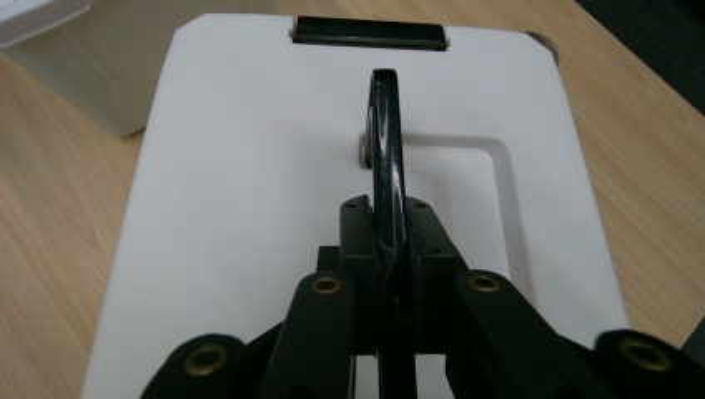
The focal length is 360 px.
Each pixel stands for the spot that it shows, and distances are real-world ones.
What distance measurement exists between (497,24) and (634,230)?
22.1cm

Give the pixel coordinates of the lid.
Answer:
[241,167]

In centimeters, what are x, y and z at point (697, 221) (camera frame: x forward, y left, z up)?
(30.6, -29.4, -1.9)

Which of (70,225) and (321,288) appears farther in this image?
(70,225)

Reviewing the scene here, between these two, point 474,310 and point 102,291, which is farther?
point 102,291

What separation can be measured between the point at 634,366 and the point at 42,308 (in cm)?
31.4

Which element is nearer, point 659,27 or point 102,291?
point 102,291

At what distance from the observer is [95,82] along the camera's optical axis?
8.59 inches

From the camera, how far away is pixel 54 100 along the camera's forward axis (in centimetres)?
28.2

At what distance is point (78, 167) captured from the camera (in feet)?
0.882

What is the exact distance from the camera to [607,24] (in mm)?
1166

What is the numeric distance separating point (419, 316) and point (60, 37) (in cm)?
22.2

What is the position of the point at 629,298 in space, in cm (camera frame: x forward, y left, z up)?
(28.0, -21.7, -7.8)

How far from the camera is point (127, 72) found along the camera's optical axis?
0.749ft

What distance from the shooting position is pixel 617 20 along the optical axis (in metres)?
1.175

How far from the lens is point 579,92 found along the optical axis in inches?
13.09

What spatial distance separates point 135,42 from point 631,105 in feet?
1.338

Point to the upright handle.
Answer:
(384, 142)

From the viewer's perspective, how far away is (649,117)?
332 millimetres
